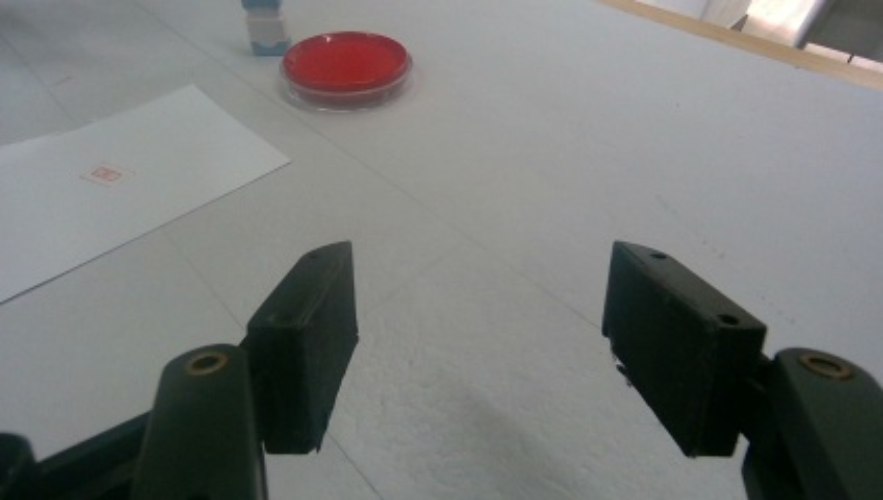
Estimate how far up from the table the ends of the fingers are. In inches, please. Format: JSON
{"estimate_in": 2.1}
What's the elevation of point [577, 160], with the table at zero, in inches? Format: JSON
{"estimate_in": 0.0}
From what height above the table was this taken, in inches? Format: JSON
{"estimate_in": 5.5}
